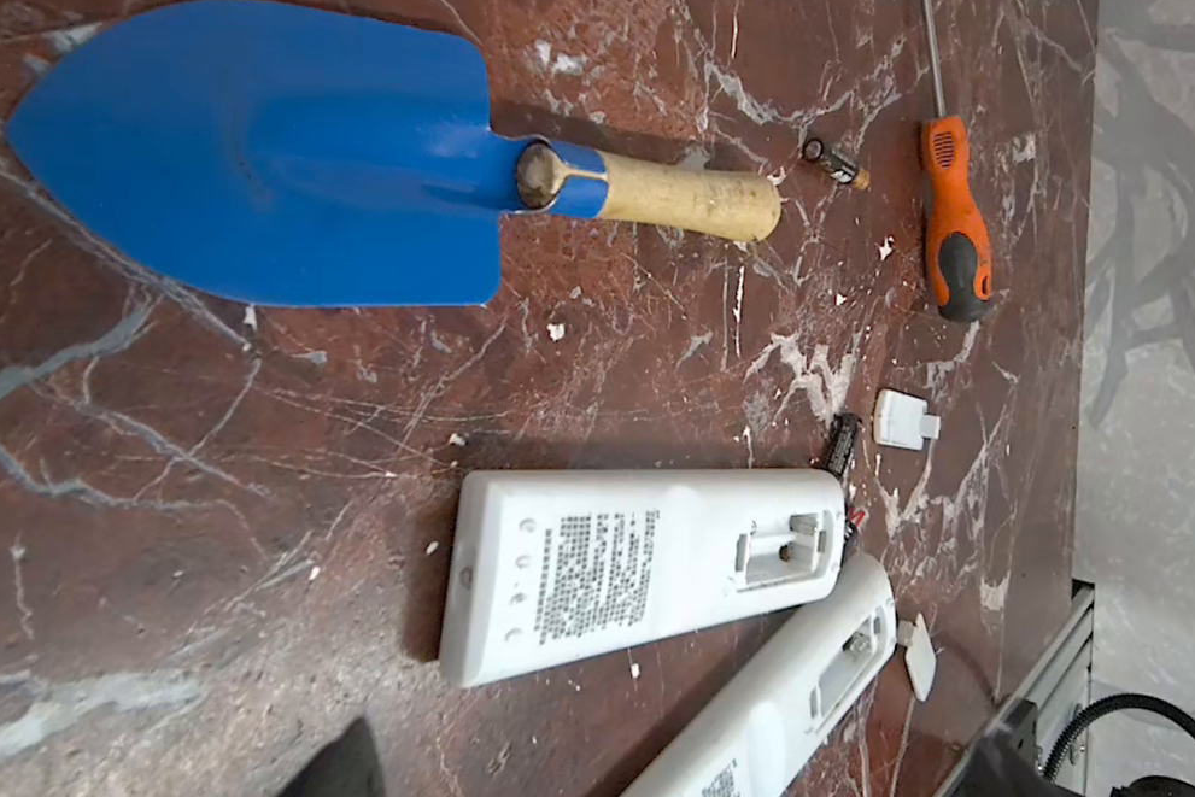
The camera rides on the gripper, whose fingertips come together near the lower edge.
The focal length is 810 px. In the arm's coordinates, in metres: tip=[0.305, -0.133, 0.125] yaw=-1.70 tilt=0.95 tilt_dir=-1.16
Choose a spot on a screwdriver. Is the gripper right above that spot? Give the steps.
Screwdriver: pixel (956, 246)
Where the gripper would land: (226, 573)
Error right in the image: about 0.356 m
Error up in the image: about 0.078 m
Image right, in the arm's axes = (cos(yaw), sin(yaw)) = (cos(-1.70), sin(-1.70)) = (-0.129, -0.992)
Image up, in the arm's axes = (-sin(yaw), cos(yaw)) = (0.992, -0.129)
Move = error right * image right + error up * image up = 0.356 * (-0.129, -0.992) + 0.078 * (0.992, -0.129) = (0.031, -0.363) m
Target = tip + move = (0.305, -0.133) + (0.031, -0.363) = (0.336, -0.496) m
Distance to move = sqrt(0.031^2 + (-0.363)^2) = 0.364 m
Lined up (within 0.02 m)? 0.364 >= 0.02, so no
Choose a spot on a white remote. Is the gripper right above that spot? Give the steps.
White remote: pixel (708, 789)
Where the gripper would land: (226, 573)
Error right in the image: about 0.146 m
Error up in the image: about -0.102 m
Image right, in the arm's axes = (cos(yaw), sin(yaw)) = (cos(-1.70), sin(-1.70)) = (-0.129, -0.992)
Image up, in the arm's axes = (-sin(yaw), cos(yaw)) = (0.992, -0.129)
Move = error right * image right + error up * image up = 0.146 * (-0.129, -0.992) + (-0.102) * (0.992, -0.129) = (-0.120, -0.132) m
Target = tip + move = (0.305, -0.133) + (-0.120, -0.132) = (0.185, -0.265) m
Distance to move = sqrt((-0.120)^2 + (-0.132)^2) = 0.178 m
Lined up (within 0.02 m)? 0.178 >= 0.02, so no
